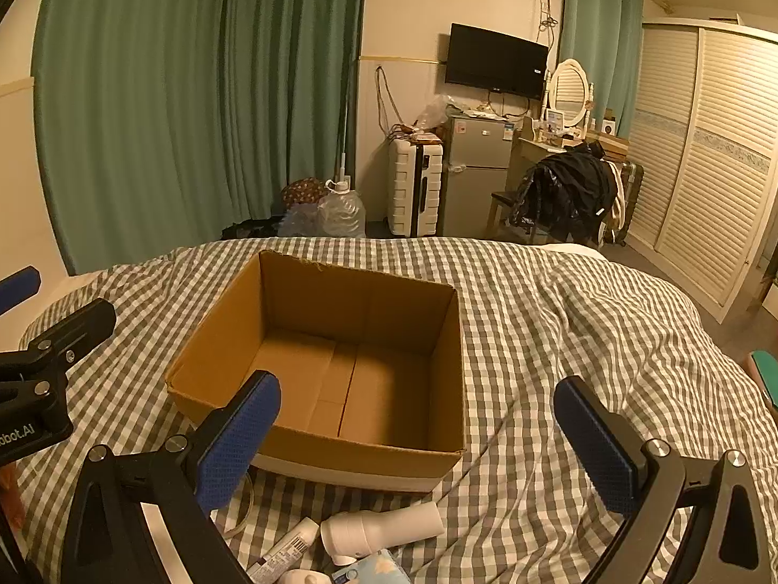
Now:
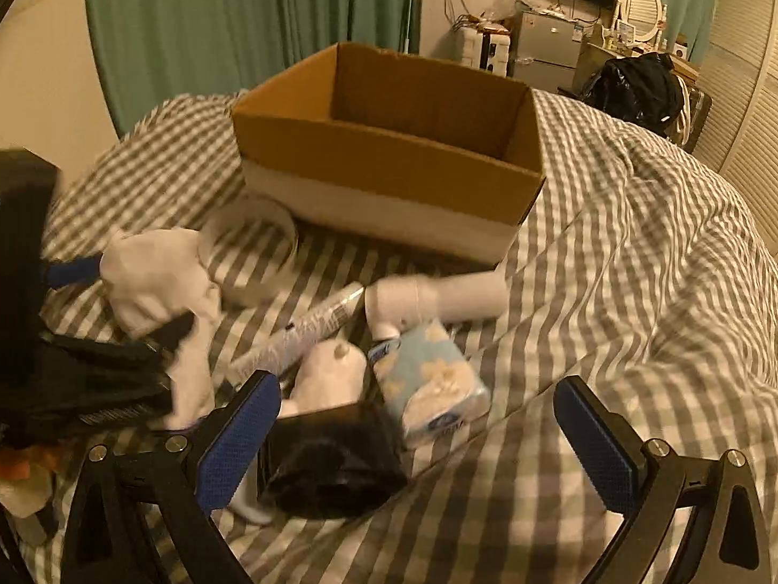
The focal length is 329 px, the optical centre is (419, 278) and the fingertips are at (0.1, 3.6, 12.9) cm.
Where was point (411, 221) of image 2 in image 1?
[350, 479]
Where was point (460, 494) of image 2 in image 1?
out of view
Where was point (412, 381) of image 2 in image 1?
out of view
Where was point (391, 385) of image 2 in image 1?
out of view
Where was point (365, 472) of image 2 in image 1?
out of view
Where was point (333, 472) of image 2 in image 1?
out of view
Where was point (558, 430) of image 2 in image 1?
out of view
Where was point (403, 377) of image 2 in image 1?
out of view
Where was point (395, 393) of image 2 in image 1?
out of view
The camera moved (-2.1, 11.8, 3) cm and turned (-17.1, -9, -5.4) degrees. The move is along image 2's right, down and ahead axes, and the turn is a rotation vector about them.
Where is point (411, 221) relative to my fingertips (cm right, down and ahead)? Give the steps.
In image 1: (350, 479)
Lens distortion: too large to triangulate
Estimated depth ≈ 22.4 cm
Right of the camera = (x - centre x) * depth / focal length = (411 - 419) * 22.4 / 329 = -0.5 cm
Down from the camera = (y - centre y) * depth / focal length = (221 - 278) * 22.4 / 329 = -3.9 cm
Offset = (right, down, depth) - fingertips = (-0.5, -3.9, 22.4) - (0.1, 3.6, 12.9) = (-0.6, -7.5, 9.5) cm
If I closed now, would that point be between the fingertips? no
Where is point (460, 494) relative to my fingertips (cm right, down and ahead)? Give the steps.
In image 1: out of view, so can't triangulate
Estimated depth ≈ 11.7 cm
Right of the camera ≈ 1.7 cm
Down from the camera ≈ 9.1 cm
Offset = (right, down, depth) - fingertips = (1.7, 9.1, 11.7) - (0.1, 3.6, 12.9) = (1.6, 5.5, -1.2) cm
If I closed now, would that point be between the fingertips? no
